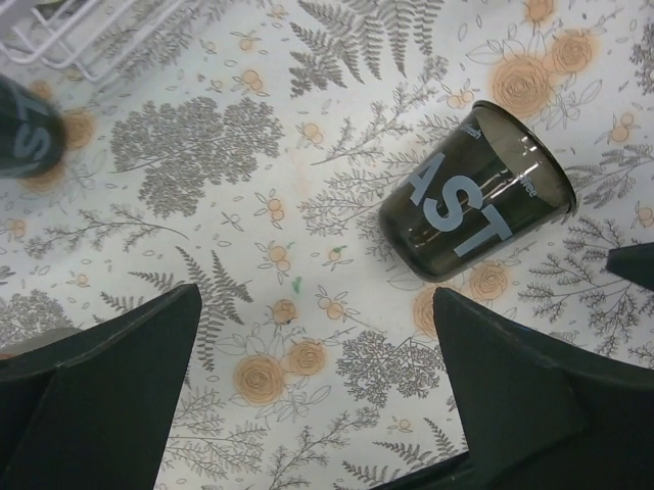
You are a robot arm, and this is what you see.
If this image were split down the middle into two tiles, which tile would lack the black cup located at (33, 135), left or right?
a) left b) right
b)
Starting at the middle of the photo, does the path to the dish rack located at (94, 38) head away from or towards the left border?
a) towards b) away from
a)
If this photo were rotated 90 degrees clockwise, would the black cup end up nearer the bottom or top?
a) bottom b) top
b)
